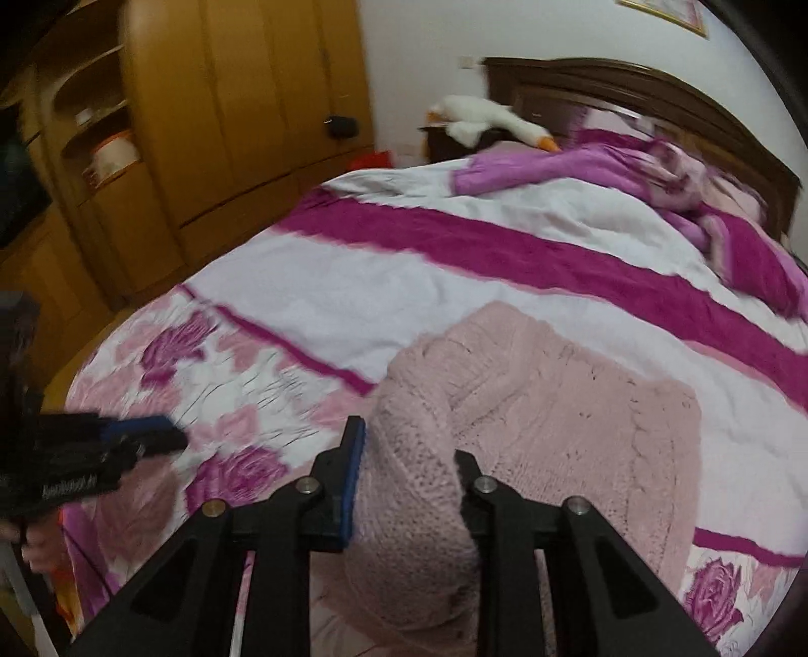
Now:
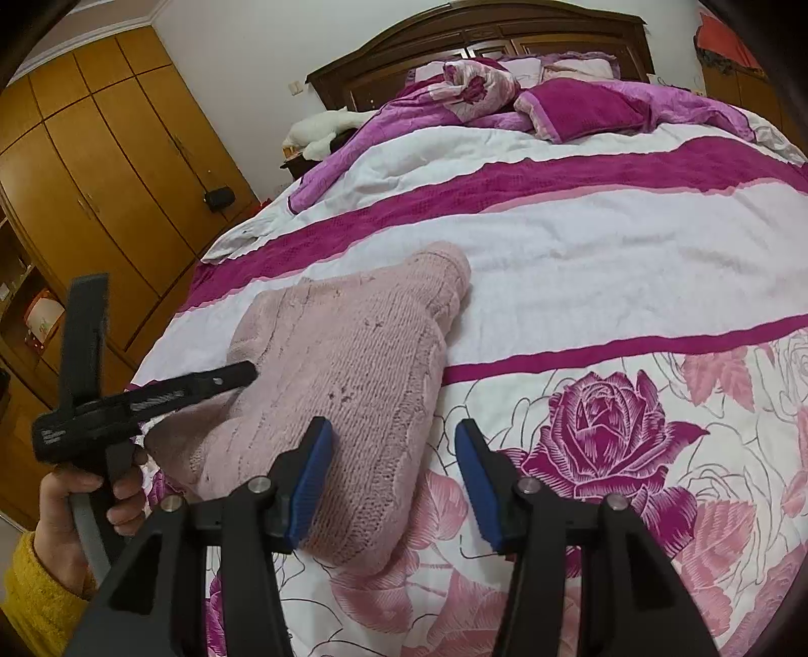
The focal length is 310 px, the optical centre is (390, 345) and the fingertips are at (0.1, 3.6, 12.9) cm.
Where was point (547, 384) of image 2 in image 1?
[701, 559]
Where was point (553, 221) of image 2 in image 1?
[733, 393]
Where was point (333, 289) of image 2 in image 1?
[588, 363]
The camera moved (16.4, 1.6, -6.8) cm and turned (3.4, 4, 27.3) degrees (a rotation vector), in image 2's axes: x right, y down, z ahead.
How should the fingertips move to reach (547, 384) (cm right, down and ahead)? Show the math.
In image 1: (701, 559)
Lens distortion: too large to triangulate
Estimated depth ≈ 15.9 cm
Right of the camera ≈ 9.0 cm
Down from the camera ≈ 2.2 cm
Offset = (right, down, depth) - fingertips = (9.0, 2.2, 15.9) - (0.1, 3.6, 12.9) = (8.9, -1.4, 3.0) cm
If I closed now, would that point be between the fingertips? no
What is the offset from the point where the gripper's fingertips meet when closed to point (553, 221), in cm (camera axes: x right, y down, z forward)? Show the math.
In image 1: (733, 393)
Lens distortion: too large to triangulate
Estimated depth ≈ 24.8 cm
Right of the camera ≈ 15.5 cm
Down from the camera ≈ -11.8 cm
Offset = (right, down, depth) - fingertips = (15.5, -11.8, 24.8) - (0.1, 3.6, 12.9) = (15.4, -15.4, 11.9) cm
If I closed now, would that point be between the fingertips? no
